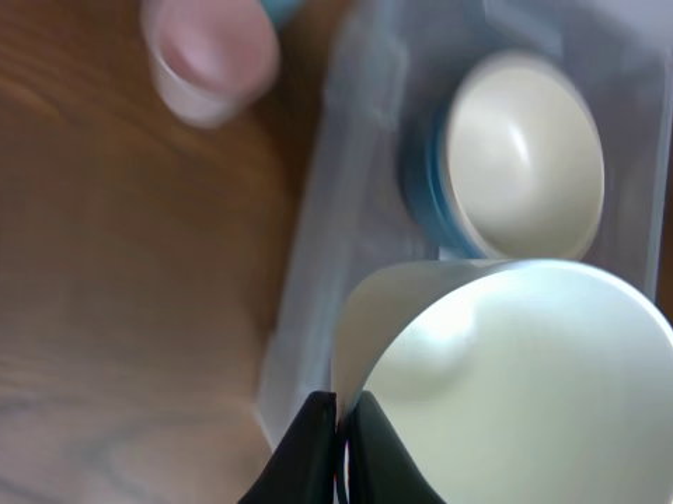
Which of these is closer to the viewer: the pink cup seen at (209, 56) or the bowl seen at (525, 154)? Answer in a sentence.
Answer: That would be the pink cup.
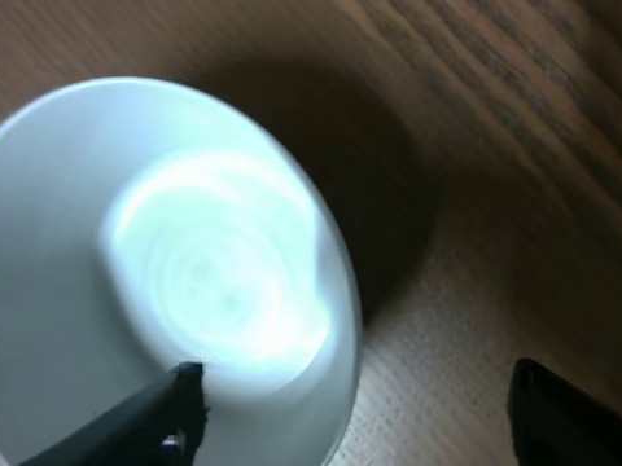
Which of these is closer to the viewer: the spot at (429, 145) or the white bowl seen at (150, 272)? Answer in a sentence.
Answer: That would be the spot at (429, 145).
